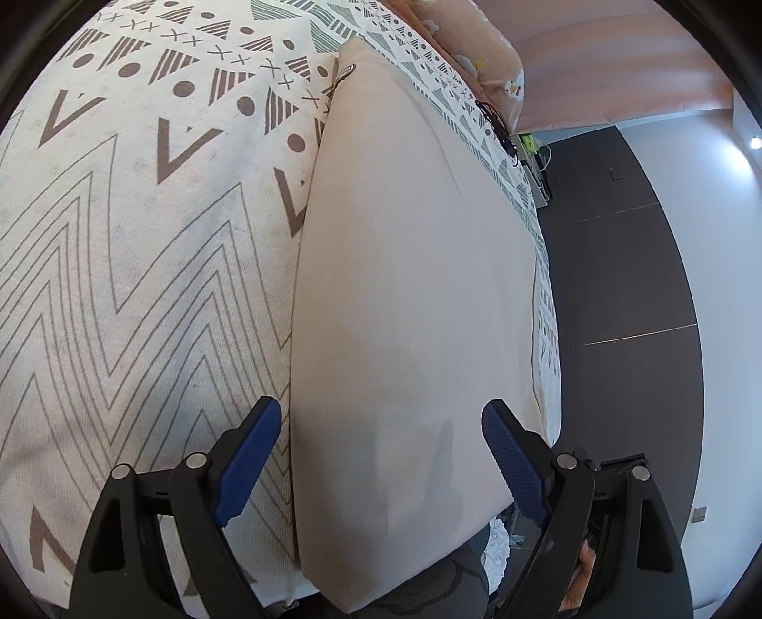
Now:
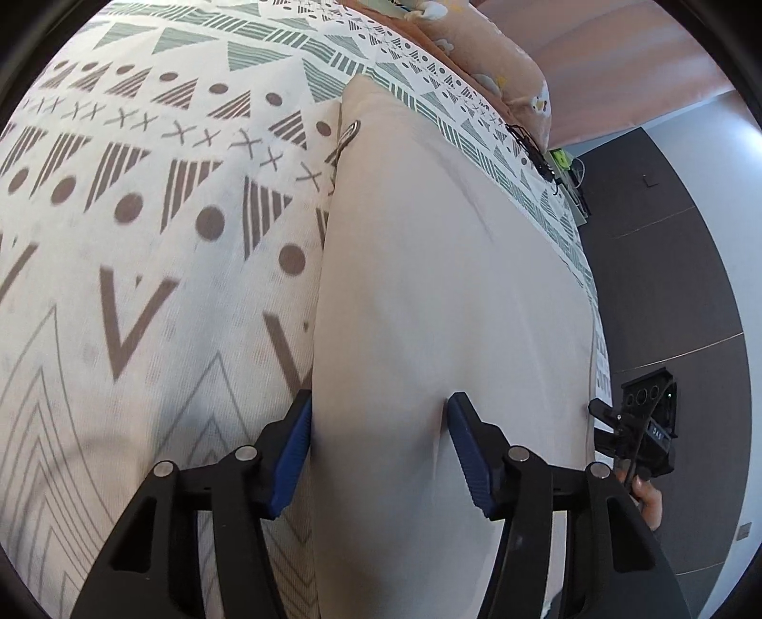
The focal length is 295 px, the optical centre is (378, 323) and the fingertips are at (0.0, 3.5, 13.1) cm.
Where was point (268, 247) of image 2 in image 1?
[281, 132]
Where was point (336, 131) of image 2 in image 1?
[332, 74]
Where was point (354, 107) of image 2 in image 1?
[350, 58]
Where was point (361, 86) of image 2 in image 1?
[356, 45]
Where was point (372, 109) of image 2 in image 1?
[365, 60]
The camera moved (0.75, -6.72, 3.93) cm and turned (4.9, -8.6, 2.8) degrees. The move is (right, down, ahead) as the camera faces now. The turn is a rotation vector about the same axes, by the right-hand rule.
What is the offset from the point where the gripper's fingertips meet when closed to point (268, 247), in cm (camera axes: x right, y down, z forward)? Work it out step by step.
Match in image 1: (281, 132)
Lens distortion: too large to triangulate
Depth by eye ≈ 11.9 cm
Right of the camera ≈ -4.8 cm
Down from the camera ≈ -3.3 cm
From the fingertips = (right, down, depth) − fingertips = (-4.8, -3.3, 11.9) − (0.0, 3.5, 13.1) = (-4.8, -6.8, -1.2) cm
If I closed now, would that point be between the fingertips? no
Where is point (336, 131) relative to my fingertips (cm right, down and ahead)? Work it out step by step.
Match in image 1: (332, 74)
Lens distortion: too large to triangulate
Depth by eye ≈ 17.2 cm
Right of the camera ≈ -2.9 cm
Down from the camera ≈ -13.3 cm
From the fingertips = (right, down, depth) − fingertips = (-2.9, -13.3, 17.2) − (0.0, 3.5, 13.1) = (-2.9, -16.8, 4.1) cm
If I closed now, would that point be between the fingertips? no
